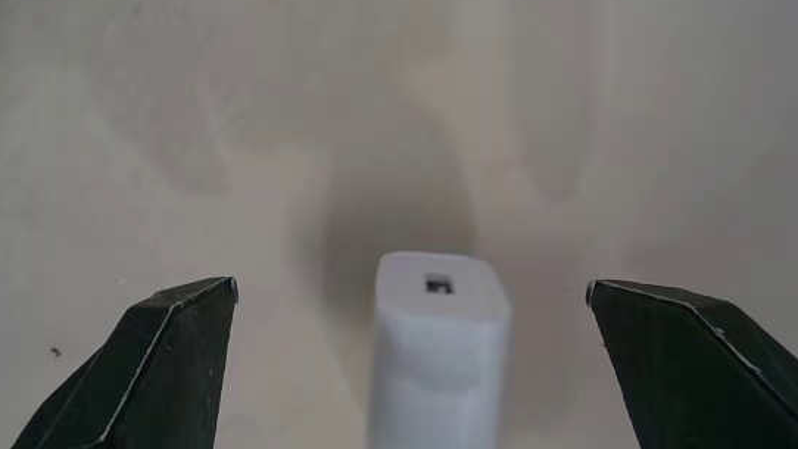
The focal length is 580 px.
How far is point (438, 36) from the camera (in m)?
0.116
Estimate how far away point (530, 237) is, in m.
0.125
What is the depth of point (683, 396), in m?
0.078
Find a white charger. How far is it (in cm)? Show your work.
Location: (440, 370)
Endpoints: (371, 403), (500, 411)
Span in the image = √((500 − 371)² + (411 − 403)²) = 129 px
Real span ≈ 2.3 cm
Distance from the camera = focal length × real span / span in the image = 580 × 2.3 / 129 = 10.3 cm
